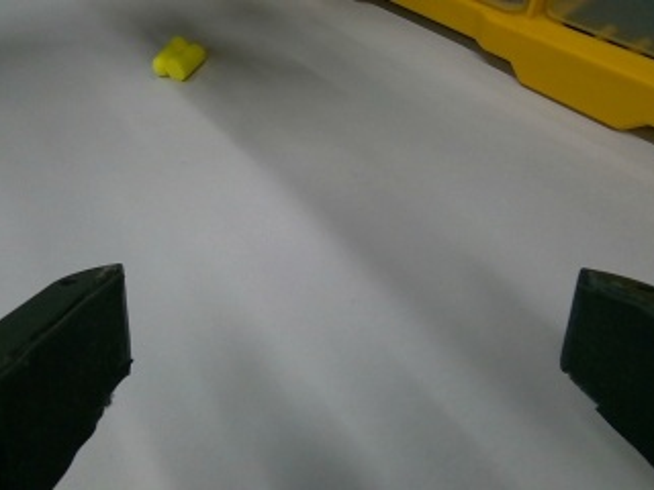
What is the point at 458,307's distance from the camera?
14.9cm

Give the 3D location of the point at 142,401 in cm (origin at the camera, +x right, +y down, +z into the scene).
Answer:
(-5.9, 5.0, 13.8)

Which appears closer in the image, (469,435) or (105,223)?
(469,435)

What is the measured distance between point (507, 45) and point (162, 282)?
0.187 meters

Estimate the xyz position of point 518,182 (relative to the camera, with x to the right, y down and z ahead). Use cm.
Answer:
(7.4, -2.4, 17.8)

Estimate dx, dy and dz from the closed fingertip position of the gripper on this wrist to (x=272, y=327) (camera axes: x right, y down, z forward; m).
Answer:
(-0.020, 0.022, 0.037)

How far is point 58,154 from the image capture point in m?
0.214

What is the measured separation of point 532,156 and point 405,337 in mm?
97

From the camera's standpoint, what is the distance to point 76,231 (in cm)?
18.3

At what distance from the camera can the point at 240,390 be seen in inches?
5.44

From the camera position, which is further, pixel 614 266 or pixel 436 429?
pixel 614 266

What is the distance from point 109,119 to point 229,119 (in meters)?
0.067

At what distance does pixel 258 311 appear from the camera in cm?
15.4

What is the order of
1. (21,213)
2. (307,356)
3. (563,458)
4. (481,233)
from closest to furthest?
(563,458)
(307,356)
(481,233)
(21,213)

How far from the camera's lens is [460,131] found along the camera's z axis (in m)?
0.197

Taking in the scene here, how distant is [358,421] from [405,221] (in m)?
0.076

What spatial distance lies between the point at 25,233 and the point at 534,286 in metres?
0.204

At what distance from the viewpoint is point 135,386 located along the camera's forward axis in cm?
14.1

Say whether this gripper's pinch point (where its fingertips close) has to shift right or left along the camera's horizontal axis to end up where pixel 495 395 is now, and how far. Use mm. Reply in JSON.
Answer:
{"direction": "right", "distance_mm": 47}

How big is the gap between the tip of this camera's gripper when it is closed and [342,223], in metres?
0.063

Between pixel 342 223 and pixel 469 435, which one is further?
pixel 342 223

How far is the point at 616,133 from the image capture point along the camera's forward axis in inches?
7.47

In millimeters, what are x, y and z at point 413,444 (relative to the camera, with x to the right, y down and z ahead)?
(24, 56, 126)

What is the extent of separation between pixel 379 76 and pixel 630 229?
13.0cm

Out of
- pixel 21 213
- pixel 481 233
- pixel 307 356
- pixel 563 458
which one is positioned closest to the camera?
pixel 563 458

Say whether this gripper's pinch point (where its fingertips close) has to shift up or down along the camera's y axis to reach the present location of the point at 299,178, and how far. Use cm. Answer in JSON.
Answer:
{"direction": "up", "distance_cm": 3.5}

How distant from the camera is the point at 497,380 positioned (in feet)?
0.441
